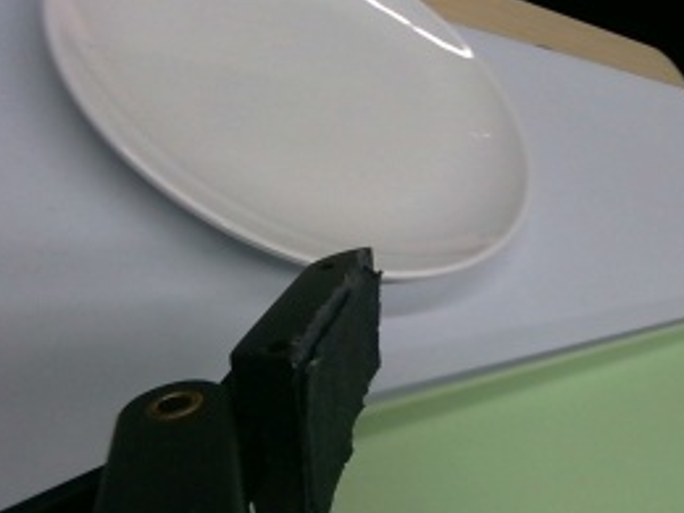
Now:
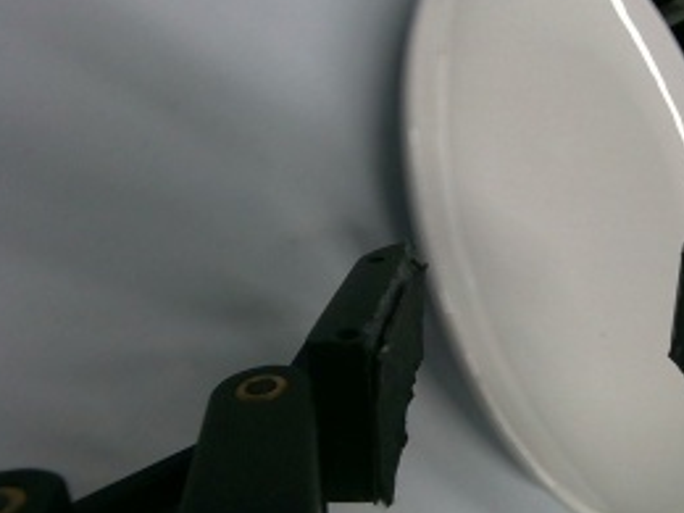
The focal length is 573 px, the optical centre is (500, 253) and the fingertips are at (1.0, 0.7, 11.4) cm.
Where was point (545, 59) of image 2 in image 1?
[217, 12]
